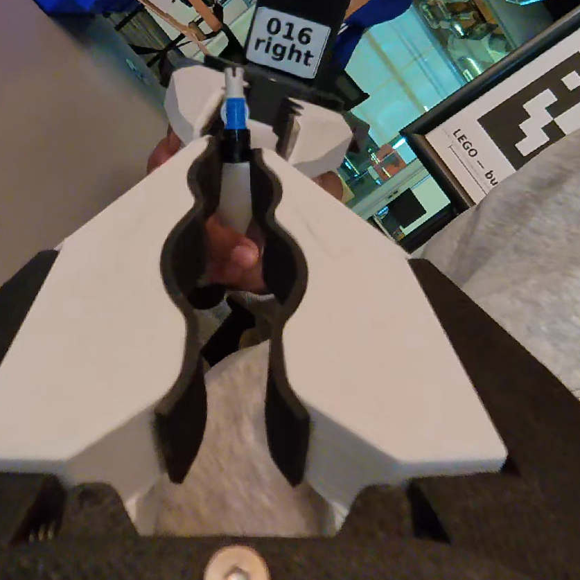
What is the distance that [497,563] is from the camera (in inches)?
2.31

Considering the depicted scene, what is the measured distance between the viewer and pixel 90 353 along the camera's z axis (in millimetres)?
78

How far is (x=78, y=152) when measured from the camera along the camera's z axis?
11.35 inches

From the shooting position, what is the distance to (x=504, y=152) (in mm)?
756

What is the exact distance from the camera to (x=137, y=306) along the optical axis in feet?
0.28

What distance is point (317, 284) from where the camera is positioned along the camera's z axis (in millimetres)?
92

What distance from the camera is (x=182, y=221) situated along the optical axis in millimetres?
101
